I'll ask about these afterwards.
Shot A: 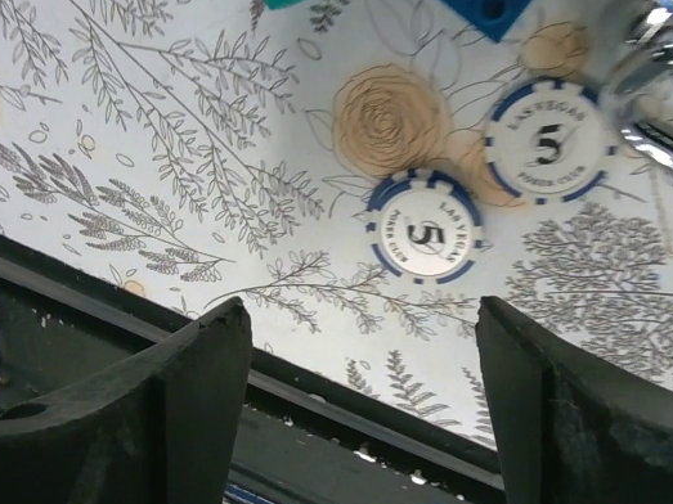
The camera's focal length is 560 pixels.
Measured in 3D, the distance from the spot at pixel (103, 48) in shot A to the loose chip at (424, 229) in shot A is 13.3 centimeters.
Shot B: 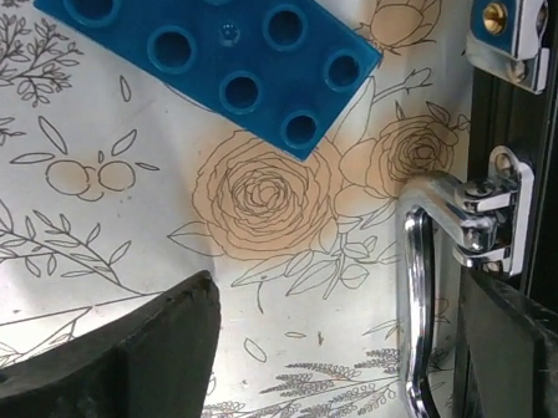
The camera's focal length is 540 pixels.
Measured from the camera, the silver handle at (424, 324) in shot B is 17.0 centimeters away.
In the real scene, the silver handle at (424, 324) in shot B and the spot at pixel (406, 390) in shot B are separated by 3.7 centimeters, point to point.
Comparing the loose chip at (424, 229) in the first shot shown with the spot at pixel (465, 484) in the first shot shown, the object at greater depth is the spot at pixel (465, 484) in the first shot shown.
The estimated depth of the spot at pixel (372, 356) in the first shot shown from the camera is 23.1 centimeters.
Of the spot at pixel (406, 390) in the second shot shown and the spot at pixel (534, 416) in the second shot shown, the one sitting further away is the spot at pixel (406, 390) in the second shot shown.
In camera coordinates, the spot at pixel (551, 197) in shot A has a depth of 17.8 centimeters.
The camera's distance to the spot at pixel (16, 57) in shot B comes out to 11.6 centimeters.
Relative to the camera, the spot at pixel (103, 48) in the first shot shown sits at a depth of 20.4 centimeters.
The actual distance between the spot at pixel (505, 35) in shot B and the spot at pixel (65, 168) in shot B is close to 9.9 centimeters.
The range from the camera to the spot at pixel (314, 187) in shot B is 14.7 centimeters.
